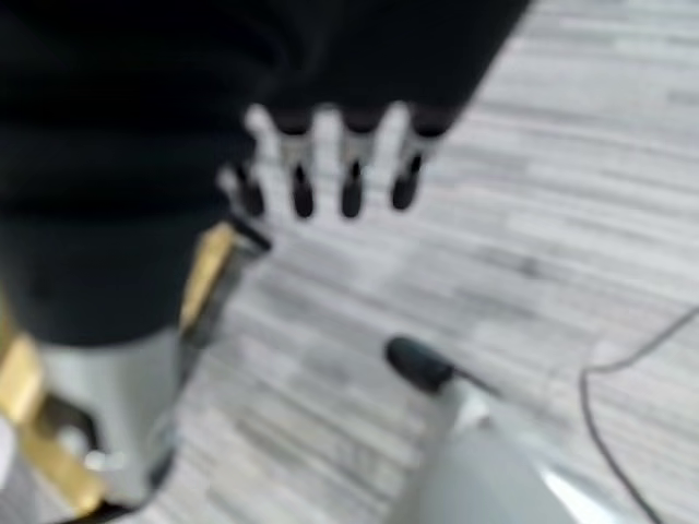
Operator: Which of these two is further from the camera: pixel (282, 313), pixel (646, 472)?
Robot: Pixel (282, 313).
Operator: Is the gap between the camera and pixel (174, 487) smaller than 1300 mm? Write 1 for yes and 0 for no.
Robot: 1
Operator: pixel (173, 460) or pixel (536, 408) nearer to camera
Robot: Pixel (173, 460).
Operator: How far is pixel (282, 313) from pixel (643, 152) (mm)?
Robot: Roughly 732 mm.
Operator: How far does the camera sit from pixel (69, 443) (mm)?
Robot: Roughly 119 mm.
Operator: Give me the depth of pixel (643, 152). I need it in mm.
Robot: Roughly 611 mm.
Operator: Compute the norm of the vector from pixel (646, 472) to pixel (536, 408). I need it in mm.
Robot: Roughly 149 mm.
